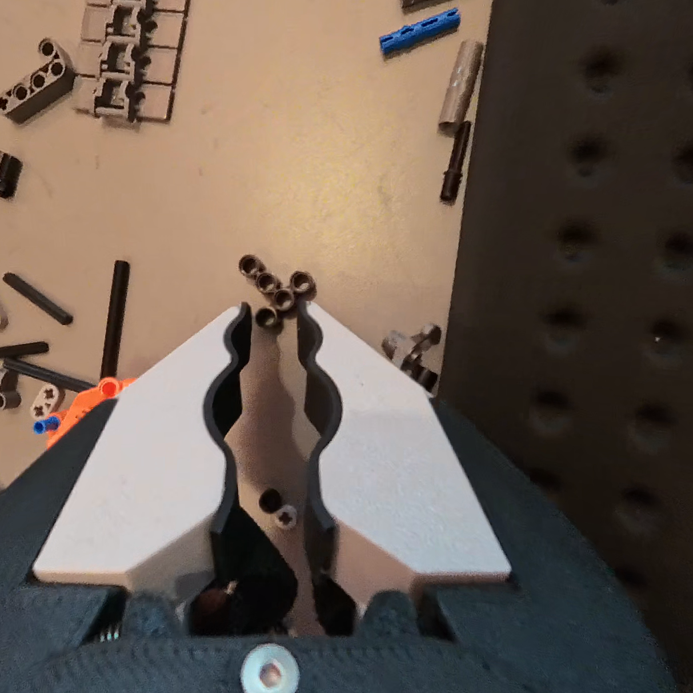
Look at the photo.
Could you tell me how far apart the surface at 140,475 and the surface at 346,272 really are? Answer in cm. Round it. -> I'd say 10 cm.
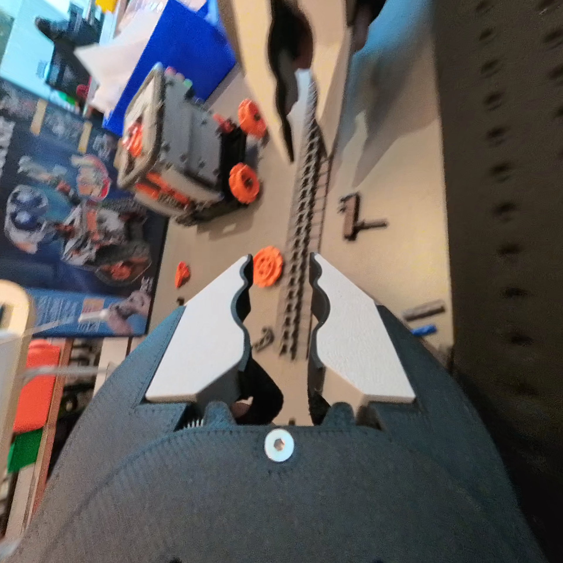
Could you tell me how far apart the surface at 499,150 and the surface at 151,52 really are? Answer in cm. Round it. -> I'd say 44 cm.
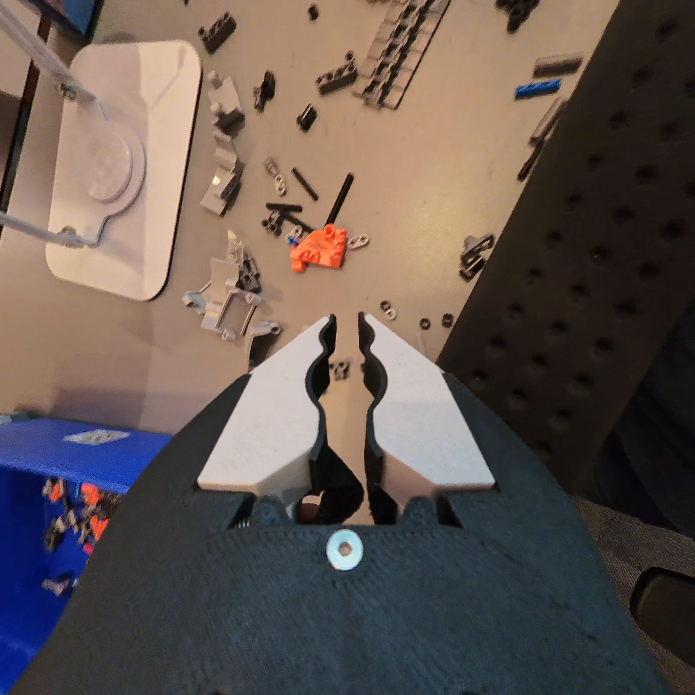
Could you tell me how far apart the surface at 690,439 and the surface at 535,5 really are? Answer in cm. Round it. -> I'd say 33 cm.
